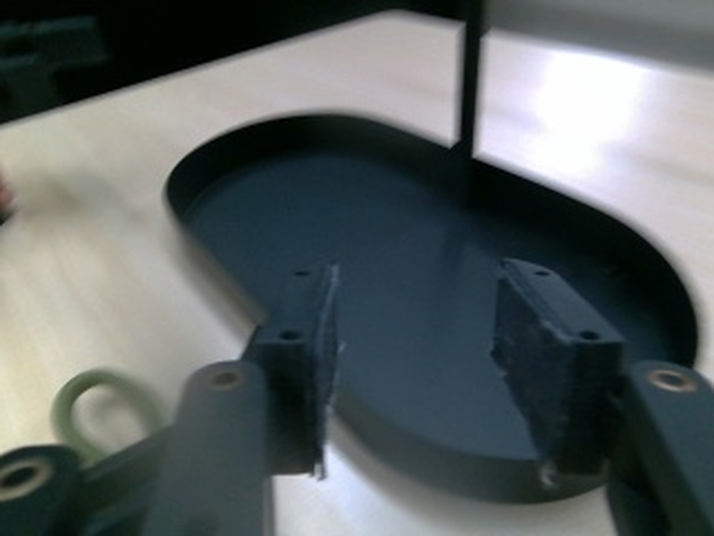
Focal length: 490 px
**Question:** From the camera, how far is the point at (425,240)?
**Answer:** 10.7in

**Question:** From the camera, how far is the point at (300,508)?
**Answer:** 6.5in

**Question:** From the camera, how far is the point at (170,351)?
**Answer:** 8.8in

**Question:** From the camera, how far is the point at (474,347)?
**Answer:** 8.3in

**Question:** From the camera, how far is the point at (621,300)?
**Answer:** 8.6in

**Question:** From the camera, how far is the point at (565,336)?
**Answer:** 2.7in

